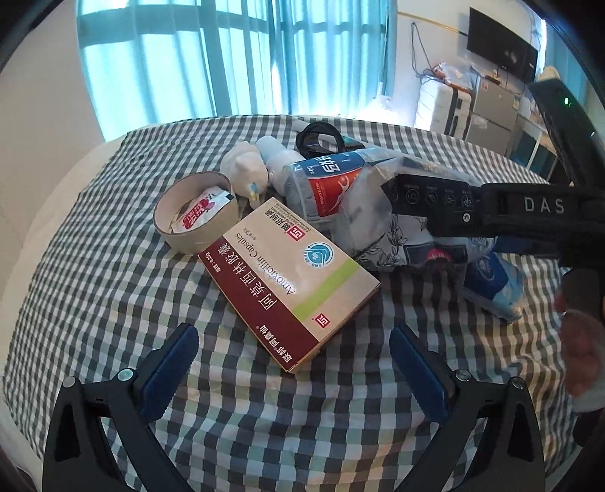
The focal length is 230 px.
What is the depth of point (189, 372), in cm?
13.1
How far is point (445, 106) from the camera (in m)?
0.979
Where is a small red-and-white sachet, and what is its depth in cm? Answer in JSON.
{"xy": [200, 214], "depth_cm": 18.6}
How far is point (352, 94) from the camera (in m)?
1.471
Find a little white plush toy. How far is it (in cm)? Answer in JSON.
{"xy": [246, 170], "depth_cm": 19.2}
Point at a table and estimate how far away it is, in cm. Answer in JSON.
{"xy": [95, 265], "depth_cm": 18.6}
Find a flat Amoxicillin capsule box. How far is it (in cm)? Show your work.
Pixel: (291, 284)
Edges: (242, 318), (329, 240)
Apparent span = √((329 − 242)² + (318 − 240)²) = 117 px
Actual span ≈ 6.7 cm
Distance from the camera = focal length × actual span / apparent span = 230 × 6.7 / 117 = 13.2 cm
